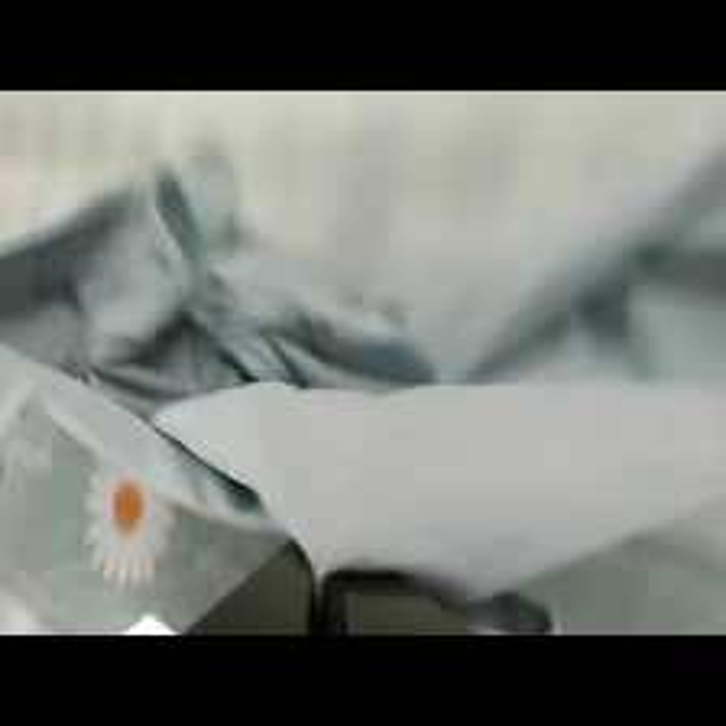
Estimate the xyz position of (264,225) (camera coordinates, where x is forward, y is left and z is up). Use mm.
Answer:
(520, 36, 125)

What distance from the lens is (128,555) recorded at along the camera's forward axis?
624 millimetres

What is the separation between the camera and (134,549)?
24.39 inches

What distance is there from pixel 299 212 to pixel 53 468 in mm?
360

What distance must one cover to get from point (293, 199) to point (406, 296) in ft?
0.387

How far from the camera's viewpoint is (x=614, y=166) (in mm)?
376

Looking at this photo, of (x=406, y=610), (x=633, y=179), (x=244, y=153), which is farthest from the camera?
(x=244, y=153)

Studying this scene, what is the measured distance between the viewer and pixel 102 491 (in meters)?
0.651

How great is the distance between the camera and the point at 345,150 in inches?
18.76

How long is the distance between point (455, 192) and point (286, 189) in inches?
5.20

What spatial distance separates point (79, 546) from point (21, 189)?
350 millimetres

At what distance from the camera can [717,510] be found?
0.352 m

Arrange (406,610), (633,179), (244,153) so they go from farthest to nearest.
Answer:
(244,153) → (633,179) → (406,610)

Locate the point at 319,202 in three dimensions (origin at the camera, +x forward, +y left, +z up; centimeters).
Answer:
(49.3, -0.3, 13.3)

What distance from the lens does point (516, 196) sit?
407 mm

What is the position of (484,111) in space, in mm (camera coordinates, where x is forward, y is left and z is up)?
(411, -94, 161)

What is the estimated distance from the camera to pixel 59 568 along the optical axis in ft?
2.232

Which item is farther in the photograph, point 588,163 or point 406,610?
point 588,163

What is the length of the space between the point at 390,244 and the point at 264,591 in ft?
1.128

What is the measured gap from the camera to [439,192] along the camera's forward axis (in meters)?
0.435

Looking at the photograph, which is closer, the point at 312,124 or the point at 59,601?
the point at 312,124

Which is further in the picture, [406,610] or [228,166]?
[228,166]

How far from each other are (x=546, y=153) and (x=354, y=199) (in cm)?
12.7
